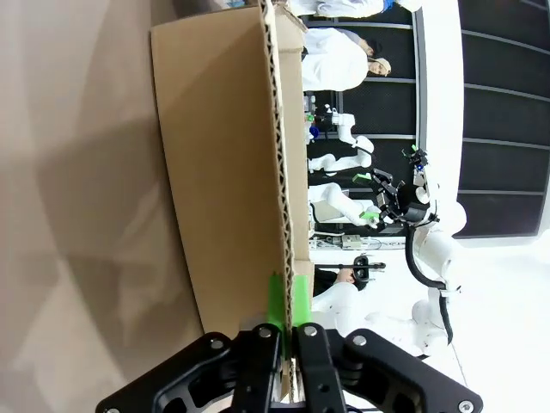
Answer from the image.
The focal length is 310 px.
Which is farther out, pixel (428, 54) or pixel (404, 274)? pixel (404, 274)
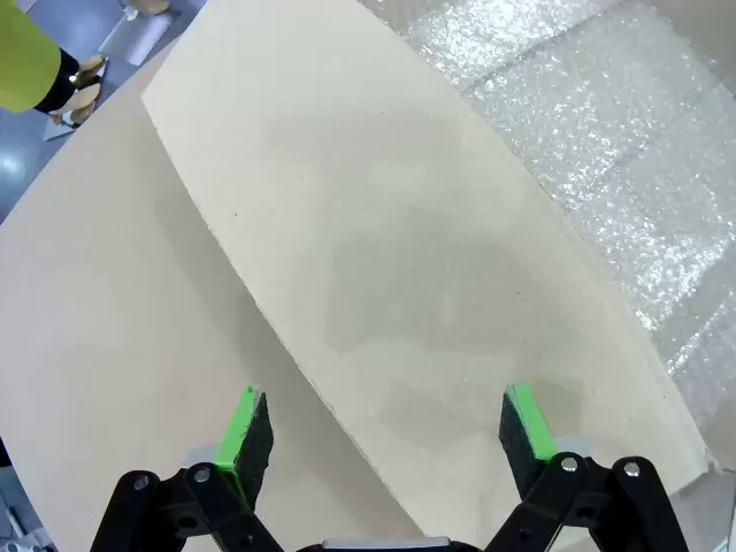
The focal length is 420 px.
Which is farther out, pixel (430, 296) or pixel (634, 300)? pixel (634, 300)
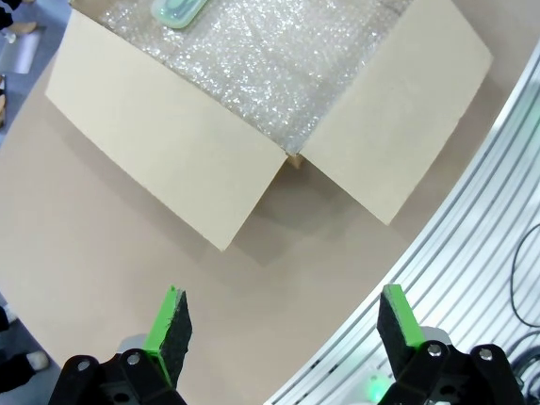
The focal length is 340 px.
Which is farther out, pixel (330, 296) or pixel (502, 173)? pixel (502, 173)
